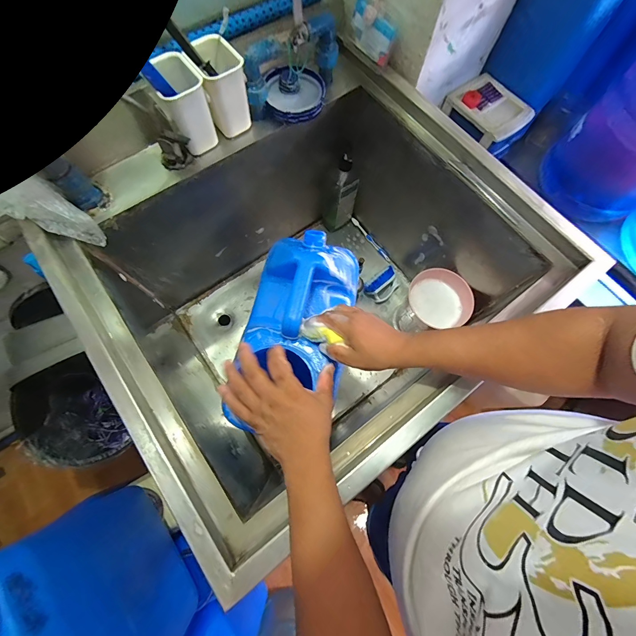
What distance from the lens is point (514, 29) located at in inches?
25.35

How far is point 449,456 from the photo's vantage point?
0.33m

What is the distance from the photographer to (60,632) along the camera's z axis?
39.5 cm

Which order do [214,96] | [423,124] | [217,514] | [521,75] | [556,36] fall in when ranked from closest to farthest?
[217,514], [214,96], [423,124], [556,36], [521,75]

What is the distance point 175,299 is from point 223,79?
1.727ft

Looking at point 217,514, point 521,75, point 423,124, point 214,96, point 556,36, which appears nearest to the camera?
point 217,514

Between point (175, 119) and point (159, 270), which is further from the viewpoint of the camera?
point (159, 270)

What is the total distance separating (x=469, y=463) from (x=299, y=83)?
69.1 cm

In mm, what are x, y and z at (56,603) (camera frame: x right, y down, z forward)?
(-356, 389, 411)

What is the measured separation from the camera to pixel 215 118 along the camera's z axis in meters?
0.52

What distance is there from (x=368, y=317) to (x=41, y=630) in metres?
0.58

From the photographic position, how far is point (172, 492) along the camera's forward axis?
0.36m

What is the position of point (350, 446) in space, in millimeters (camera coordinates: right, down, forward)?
(44, 174, 409)

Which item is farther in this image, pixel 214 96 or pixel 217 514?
pixel 214 96

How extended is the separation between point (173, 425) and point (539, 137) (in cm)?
107.5

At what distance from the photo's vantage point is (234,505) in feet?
1.28

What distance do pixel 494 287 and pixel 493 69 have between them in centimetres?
54.2

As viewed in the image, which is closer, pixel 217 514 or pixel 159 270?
pixel 217 514

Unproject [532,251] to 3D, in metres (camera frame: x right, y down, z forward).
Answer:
(0.364, -0.113, 0.512)

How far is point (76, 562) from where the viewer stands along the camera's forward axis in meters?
0.47

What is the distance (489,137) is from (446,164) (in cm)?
21.5

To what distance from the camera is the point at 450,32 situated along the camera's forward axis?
1.768 feet

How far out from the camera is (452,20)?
516mm
